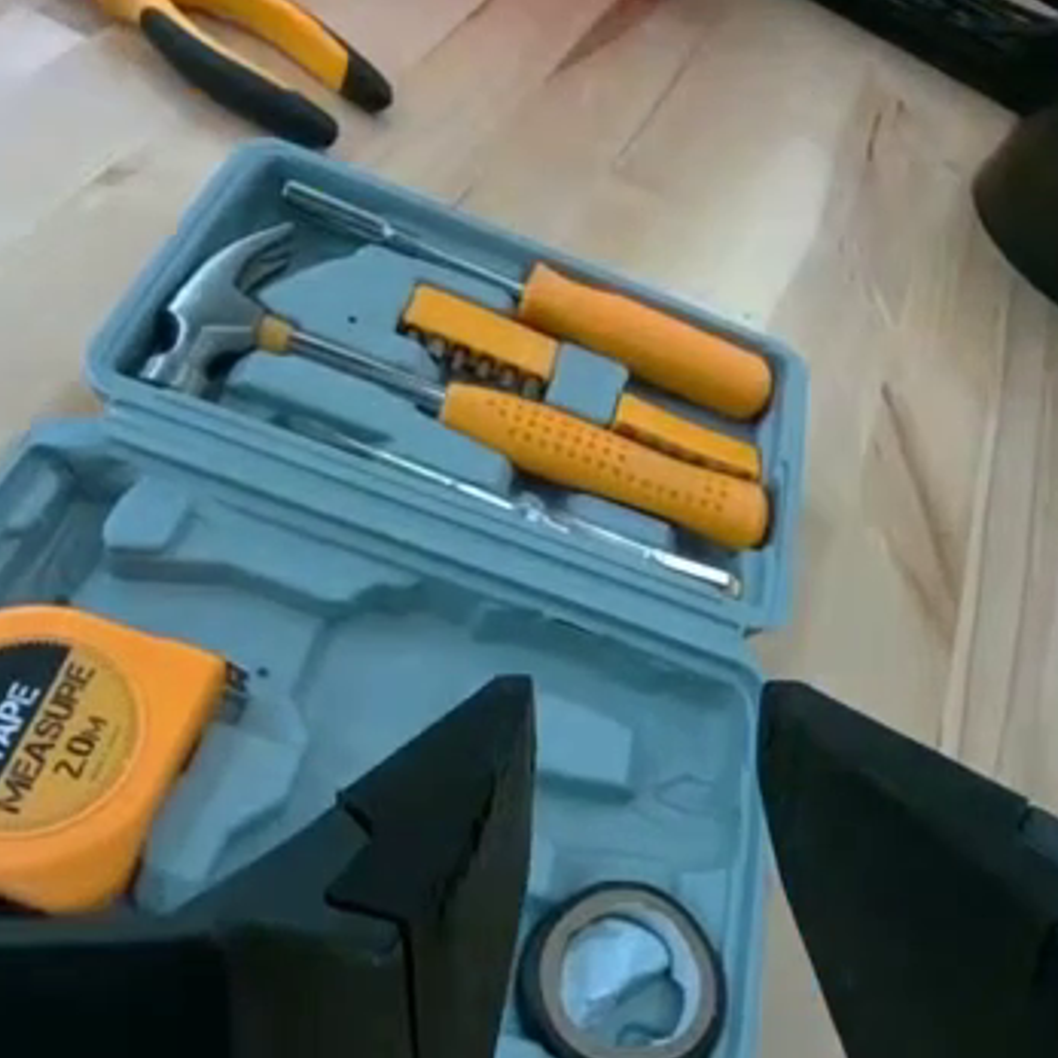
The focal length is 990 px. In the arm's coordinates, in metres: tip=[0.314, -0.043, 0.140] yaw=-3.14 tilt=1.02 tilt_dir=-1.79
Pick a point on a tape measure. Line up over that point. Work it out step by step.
Tape measure: at (44, 751)
Where the gripper would land: (401, 994)
Gap right in the picture ~ -0.082 m
Gap up in the picture ~ 0.034 m
Picture right, in the arm's axes = (cos(yaw), sin(yaw)) = (cos(-3.14), sin(-3.14)) = (-1.000, -0.002)
Picture up, in the arm's axes = (-sin(yaw), cos(yaw)) = (0.002, -1.000)
Move = gap right * picture right + gap up * picture up = -0.082 * (-1.000, -0.002) + 0.034 * (0.002, -1.000) = (0.082, -0.034) m
Goal = tip + move = (0.314, -0.043) + (0.082, -0.034) = (0.396, -0.077) m
Distance to move = sqrt(0.082**2 + (-0.034)**2) = 0.089 m
Lined up before moving (within 0.02 m)? 0.089 >= 0.02, so no
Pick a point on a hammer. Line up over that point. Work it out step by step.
Hammer: at (218, 297)
Where the gripper would land: (401, 994)
Gap right in the picture ~ -0.077 m
Gap up in the picture ~ 0.173 m
Picture right, in the arm's axes = (cos(yaw), sin(yaw)) = (cos(-3.14), sin(-3.14)) = (-1.000, -0.002)
Picture up, in the arm's axes = (-sin(yaw), cos(yaw)) = (0.002, -1.000)
Move = gap right * picture right + gap up * picture up = -0.077 * (-1.000, -0.002) + 0.173 * (0.002, -1.000) = (0.077, -0.173) m
Goal = tip + move = (0.314, -0.043) + (0.077, -0.173) = (0.391, -0.216) m
Distance to move = sqrt(0.077**2 + (-0.173)**2) = 0.189 m
Lined up before moving (within 0.02 m)? 0.189 >= 0.02, so no
